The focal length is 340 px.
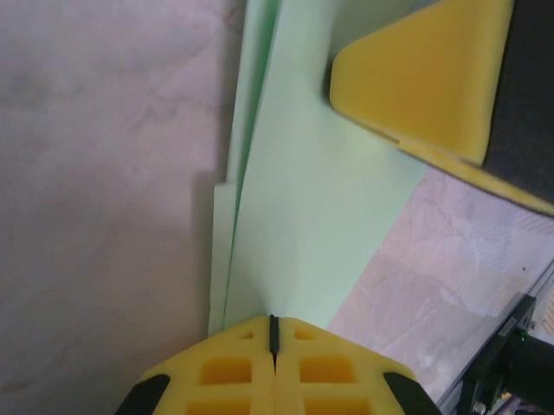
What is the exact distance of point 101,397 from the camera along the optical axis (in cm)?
6.8

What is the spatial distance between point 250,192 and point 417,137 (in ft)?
0.13

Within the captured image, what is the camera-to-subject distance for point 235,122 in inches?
2.93

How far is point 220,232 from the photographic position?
7.9cm

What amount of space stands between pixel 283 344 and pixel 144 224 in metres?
0.04

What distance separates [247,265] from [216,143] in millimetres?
32

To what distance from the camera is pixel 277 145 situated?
0.08 m

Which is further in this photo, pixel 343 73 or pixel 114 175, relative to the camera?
pixel 343 73

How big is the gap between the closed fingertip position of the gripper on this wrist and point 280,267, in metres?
0.02

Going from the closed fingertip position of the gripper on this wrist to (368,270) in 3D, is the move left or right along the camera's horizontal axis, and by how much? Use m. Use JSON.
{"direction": "right", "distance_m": 0.036}

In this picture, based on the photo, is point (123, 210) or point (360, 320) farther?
point (360, 320)

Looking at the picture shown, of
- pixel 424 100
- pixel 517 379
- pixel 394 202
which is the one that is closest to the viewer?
pixel 424 100

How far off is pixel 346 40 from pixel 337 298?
82 mm

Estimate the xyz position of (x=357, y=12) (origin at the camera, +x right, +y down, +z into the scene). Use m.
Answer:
(0.023, -0.054, 0.092)

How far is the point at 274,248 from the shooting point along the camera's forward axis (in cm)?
9.1

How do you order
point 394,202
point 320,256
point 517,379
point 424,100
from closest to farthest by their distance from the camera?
point 424,100
point 320,256
point 394,202
point 517,379

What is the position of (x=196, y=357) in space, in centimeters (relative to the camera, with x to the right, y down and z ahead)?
(-1.5, 3.0, 6.8)

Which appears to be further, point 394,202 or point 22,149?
point 394,202

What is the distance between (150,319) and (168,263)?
1.3 cm

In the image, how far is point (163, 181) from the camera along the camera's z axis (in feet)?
0.22

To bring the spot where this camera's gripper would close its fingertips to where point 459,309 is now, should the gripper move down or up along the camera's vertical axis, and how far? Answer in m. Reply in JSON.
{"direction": "down", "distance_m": 0.033}

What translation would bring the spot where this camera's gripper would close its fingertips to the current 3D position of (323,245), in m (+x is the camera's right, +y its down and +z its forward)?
(0.015, -0.024, 0.013)

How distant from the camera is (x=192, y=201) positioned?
7.2cm

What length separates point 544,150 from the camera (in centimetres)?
6.3

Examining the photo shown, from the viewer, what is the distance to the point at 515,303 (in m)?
0.37

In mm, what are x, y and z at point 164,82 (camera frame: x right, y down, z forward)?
(-20, -23, 62)
